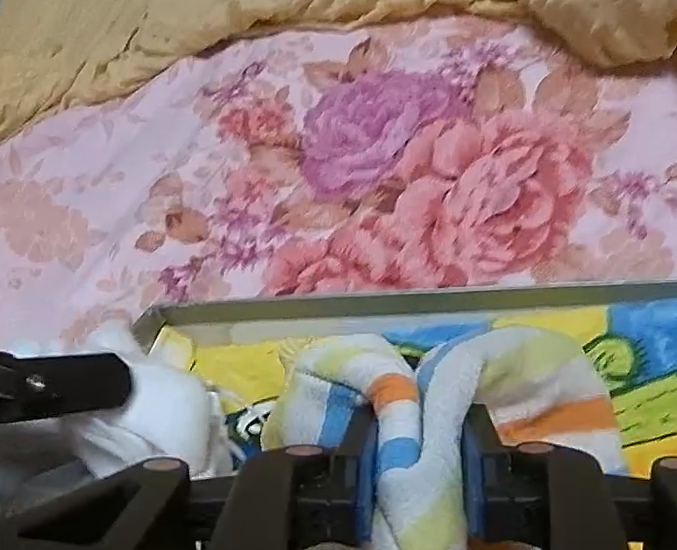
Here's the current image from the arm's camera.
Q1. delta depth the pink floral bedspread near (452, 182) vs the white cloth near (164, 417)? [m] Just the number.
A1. 0.249

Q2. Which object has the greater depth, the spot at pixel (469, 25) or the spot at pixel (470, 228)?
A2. spot at pixel (469, 25)

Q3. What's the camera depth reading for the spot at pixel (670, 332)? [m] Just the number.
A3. 0.328

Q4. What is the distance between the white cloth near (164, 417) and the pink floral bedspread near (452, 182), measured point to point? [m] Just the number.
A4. 0.312

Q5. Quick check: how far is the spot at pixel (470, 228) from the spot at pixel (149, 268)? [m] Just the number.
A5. 0.225

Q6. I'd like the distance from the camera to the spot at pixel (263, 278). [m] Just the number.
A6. 0.451

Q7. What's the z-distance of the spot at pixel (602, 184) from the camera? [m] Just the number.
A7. 0.431

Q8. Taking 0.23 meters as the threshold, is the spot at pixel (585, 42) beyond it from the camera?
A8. Yes.

